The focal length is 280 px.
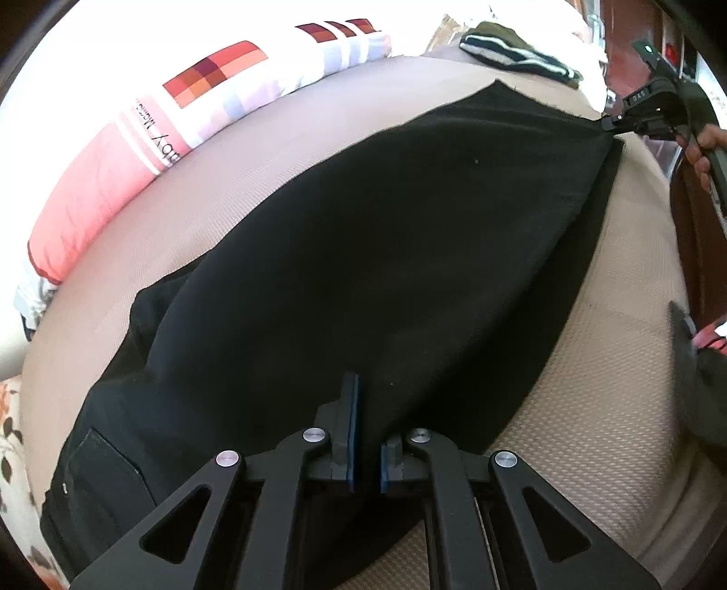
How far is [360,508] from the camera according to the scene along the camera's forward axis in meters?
0.097

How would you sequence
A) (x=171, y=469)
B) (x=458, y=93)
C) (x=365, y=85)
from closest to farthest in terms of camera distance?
(x=171, y=469) < (x=458, y=93) < (x=365, y=85)

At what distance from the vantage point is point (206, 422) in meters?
0.123

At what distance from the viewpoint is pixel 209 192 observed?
258 mm

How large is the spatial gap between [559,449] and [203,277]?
216 millimetres

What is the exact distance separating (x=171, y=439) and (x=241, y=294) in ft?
0.323

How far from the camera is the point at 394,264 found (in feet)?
0.491

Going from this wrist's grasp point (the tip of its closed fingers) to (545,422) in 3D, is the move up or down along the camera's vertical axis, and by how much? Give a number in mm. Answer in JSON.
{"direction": "down", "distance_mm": 20}

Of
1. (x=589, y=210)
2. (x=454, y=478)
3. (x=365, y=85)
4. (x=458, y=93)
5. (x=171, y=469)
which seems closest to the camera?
(x=454, y=478)

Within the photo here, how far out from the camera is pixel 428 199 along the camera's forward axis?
169mm

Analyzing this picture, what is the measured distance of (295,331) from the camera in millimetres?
138

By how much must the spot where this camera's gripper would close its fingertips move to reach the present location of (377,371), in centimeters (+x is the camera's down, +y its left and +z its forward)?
(-0.6, -0.6, -1.1)

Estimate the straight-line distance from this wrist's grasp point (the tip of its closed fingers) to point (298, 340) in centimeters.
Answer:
3.7

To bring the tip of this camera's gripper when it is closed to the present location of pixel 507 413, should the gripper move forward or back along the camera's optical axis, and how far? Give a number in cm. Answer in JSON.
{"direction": "back", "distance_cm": 2.0}

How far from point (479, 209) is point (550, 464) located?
15.2 cm

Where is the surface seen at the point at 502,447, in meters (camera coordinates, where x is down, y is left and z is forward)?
(0.064, -0.063, 0.103)

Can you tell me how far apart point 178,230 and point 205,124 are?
24.2 cm

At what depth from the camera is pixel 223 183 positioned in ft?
0.853

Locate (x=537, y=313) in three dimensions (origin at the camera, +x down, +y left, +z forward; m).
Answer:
(0.004, -0.092, 0.127)

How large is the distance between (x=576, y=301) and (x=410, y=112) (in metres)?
0.282

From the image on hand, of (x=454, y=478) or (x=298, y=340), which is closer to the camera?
(x=454, y=478)

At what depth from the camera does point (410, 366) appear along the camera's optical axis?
116 mm

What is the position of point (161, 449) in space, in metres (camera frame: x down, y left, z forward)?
(0.086, 0.122, 0.118)

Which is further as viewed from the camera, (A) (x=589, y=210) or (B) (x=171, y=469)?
(A) (x=589, y=210)

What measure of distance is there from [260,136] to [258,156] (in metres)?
0.067

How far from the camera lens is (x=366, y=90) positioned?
338mm

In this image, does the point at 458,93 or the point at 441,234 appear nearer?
the point at 441,234
